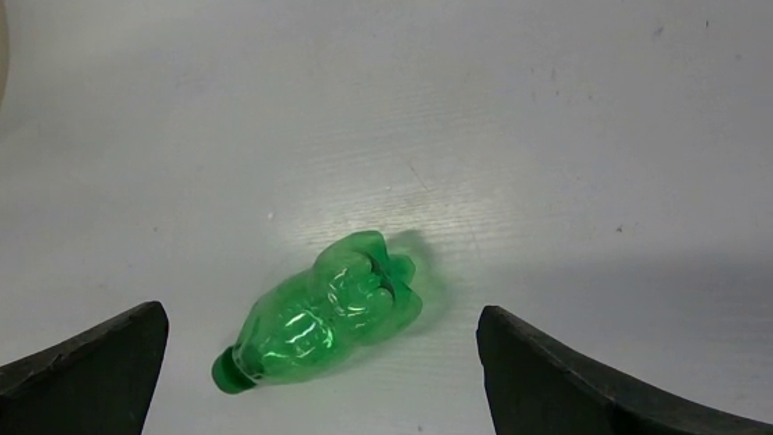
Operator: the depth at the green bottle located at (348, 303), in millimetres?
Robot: 288 mm
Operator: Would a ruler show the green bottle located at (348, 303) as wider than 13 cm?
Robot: no
